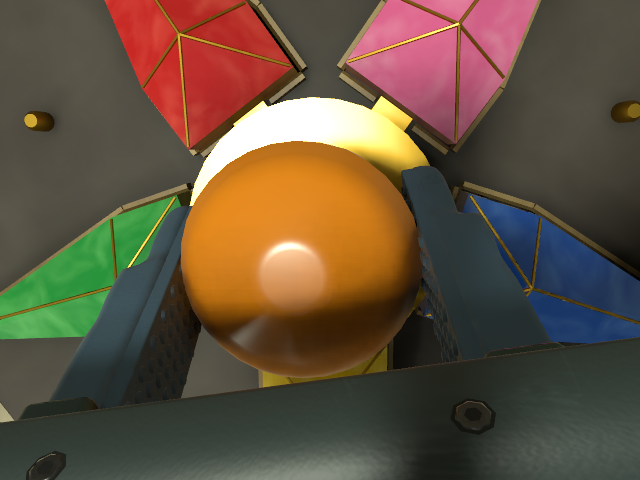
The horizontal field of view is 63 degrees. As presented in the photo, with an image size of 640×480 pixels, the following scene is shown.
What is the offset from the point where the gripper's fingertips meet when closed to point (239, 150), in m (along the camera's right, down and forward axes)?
(-0.022, -0.022, 0.019)

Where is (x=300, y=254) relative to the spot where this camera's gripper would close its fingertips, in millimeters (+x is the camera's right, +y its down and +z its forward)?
(0, 10, -45)

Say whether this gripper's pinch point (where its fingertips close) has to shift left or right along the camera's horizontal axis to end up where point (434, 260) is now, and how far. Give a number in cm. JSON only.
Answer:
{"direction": "right", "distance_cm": 2.7}

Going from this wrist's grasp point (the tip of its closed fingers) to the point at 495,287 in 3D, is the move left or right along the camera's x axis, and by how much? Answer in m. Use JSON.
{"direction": "right", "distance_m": 0.036}

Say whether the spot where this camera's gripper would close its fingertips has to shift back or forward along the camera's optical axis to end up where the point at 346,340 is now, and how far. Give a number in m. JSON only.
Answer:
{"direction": "back", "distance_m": 0.039}

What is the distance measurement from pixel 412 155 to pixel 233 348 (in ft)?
0.286

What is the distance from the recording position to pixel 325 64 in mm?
207

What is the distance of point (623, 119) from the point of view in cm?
19.7

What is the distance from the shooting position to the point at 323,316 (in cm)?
11.0

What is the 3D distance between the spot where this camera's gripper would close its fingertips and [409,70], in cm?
7.1

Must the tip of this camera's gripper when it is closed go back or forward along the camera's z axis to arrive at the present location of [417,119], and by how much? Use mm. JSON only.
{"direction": "forward", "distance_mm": 48}

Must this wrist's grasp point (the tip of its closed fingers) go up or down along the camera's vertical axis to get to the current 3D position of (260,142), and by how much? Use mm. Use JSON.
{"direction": "up", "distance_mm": 25}

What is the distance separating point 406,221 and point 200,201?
46 millimetres

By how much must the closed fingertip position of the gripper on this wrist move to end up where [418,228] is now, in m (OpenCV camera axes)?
(0.027, 0.004, -0.032)

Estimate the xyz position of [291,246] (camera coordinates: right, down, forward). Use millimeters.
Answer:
(-6, 1, 107)

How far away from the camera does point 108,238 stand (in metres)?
0.203

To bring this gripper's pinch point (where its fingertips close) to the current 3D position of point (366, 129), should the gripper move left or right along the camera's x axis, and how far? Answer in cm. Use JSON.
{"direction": "right", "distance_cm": 1.9}

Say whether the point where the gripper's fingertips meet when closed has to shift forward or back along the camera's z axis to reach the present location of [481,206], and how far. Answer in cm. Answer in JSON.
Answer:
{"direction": "forward", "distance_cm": 4.1}

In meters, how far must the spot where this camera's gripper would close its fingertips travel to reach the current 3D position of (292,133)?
0.033

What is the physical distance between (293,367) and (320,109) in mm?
87
